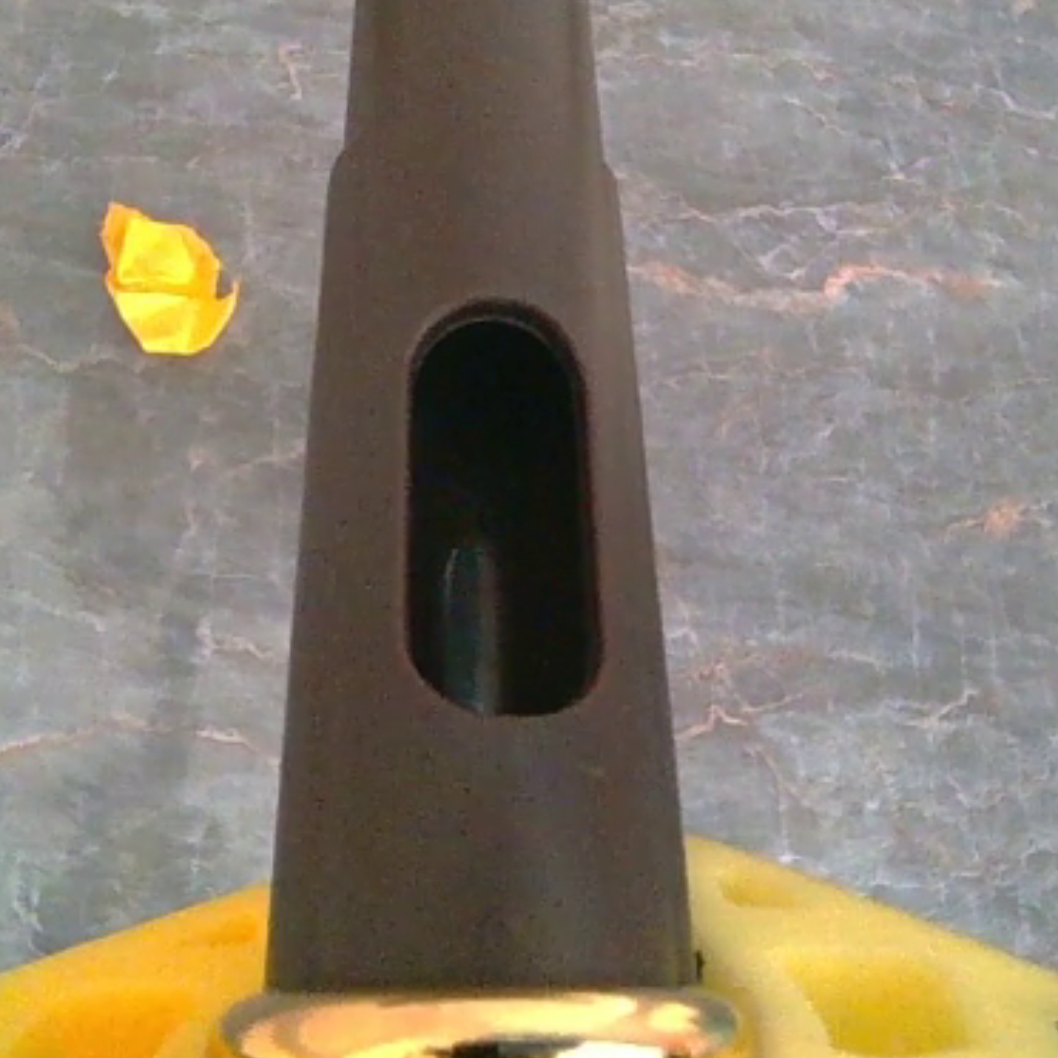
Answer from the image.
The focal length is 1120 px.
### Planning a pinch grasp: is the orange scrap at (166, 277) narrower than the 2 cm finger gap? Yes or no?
No

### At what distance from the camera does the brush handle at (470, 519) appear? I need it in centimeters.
7 cm

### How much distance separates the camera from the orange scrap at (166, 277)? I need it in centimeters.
35 cm

